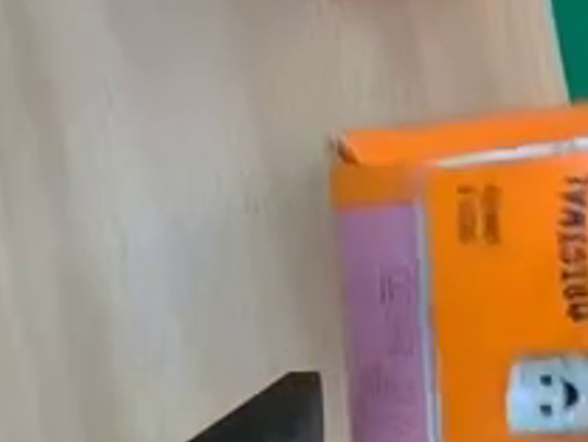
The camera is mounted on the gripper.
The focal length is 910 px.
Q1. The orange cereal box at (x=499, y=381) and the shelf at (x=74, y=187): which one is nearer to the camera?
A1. In the comparison between the orange cereal box at (x=499, y=381) and the shelf at (x=74, y=187), the closer to the camera is the orange cereal box.

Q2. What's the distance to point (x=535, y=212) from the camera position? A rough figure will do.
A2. Measured from the camera, point (x=535, y=212) is 11 centimeters away.

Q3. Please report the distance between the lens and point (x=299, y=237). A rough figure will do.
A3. The scene depth at point (x=299, y=237) is 24 centimeters.

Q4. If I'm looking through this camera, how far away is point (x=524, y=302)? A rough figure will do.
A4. The camera is separated from point (x=524, y=302) by 11 centimeters.

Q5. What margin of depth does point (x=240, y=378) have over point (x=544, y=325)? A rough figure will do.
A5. From the viewpoint, point (x=240, y=378) is farther than point (x=544, y=325) by approximately 13 centimeters.

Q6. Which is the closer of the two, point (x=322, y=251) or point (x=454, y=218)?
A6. In the comparison between point (x=322, y=251) and point (x=454, y=218), the closer to the camera is point (x=454, y=218).

